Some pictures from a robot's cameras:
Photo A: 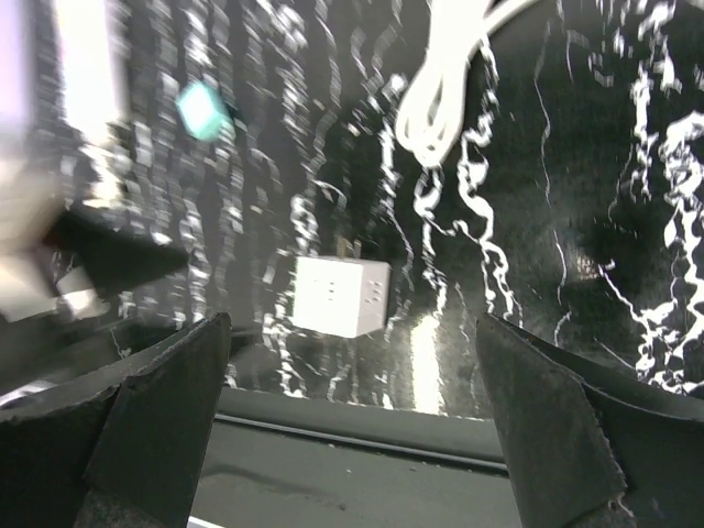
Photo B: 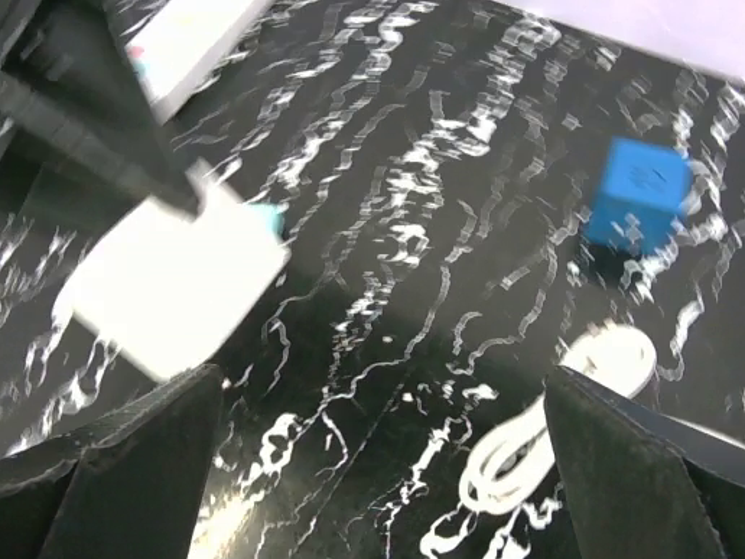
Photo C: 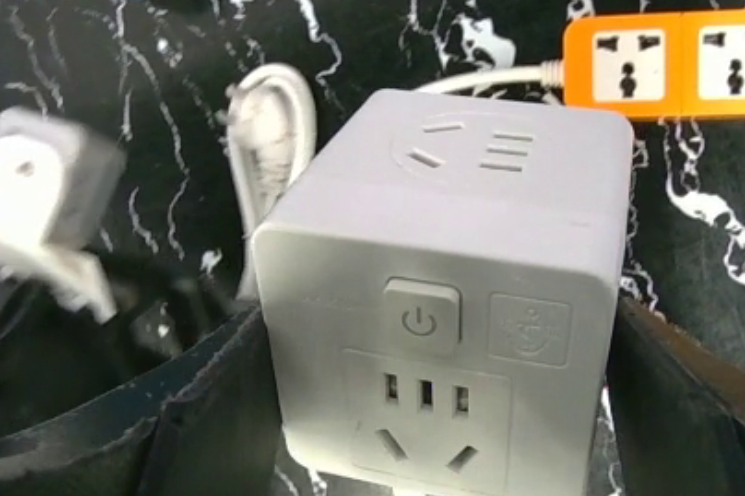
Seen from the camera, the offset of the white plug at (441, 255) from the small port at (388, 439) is 0.010 m right, 0.034 m up and 0.023 m back.
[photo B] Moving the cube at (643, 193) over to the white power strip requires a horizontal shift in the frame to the left.
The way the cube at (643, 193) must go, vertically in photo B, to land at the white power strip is up.
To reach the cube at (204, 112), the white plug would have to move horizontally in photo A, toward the left.
